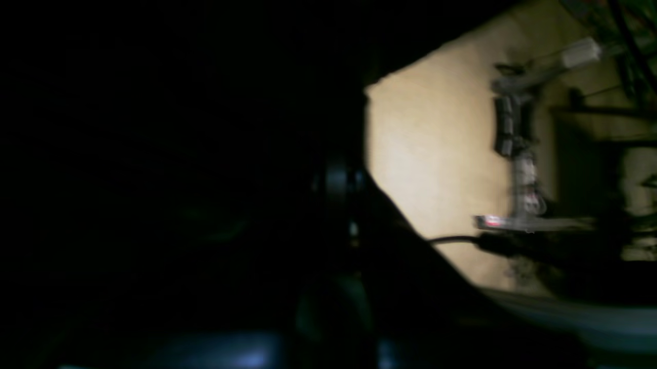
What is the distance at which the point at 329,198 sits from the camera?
0.099 metres

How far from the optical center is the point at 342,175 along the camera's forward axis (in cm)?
10.1

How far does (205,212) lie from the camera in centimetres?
12.5

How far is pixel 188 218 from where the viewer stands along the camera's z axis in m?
0.121
